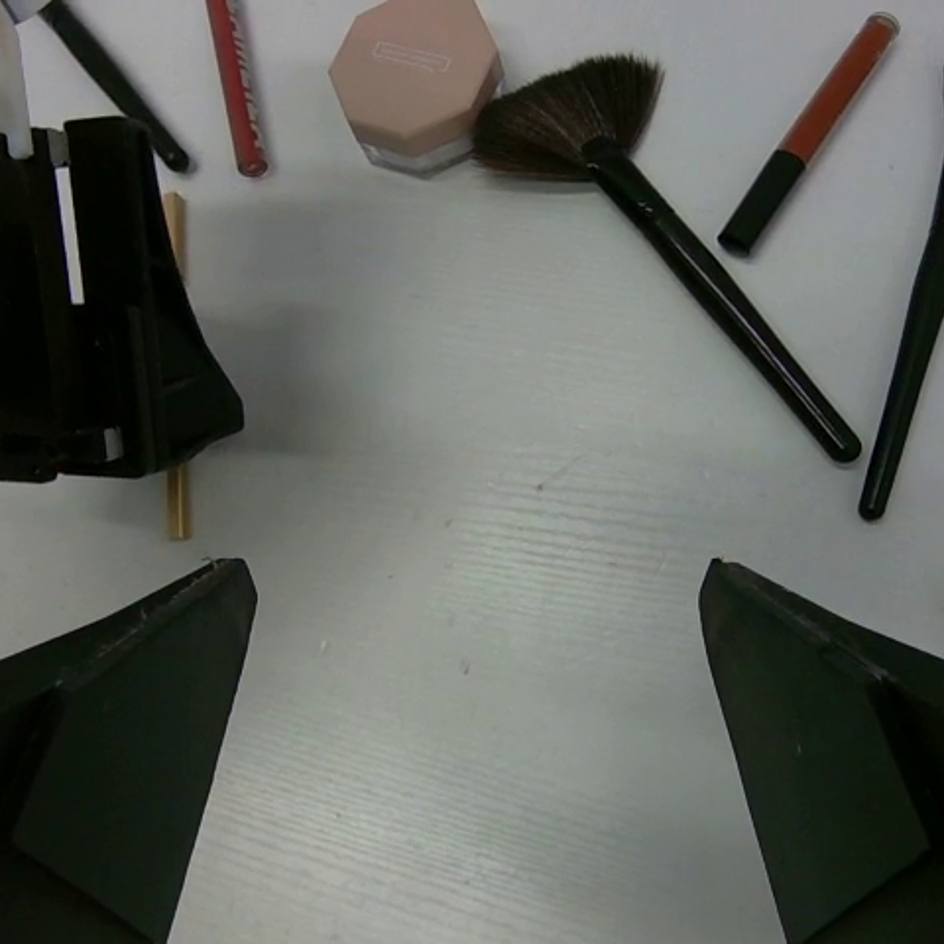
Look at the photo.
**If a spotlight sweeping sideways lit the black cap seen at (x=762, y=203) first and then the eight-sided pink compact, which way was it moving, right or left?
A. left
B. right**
A

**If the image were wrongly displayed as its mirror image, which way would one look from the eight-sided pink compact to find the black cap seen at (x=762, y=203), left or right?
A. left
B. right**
A

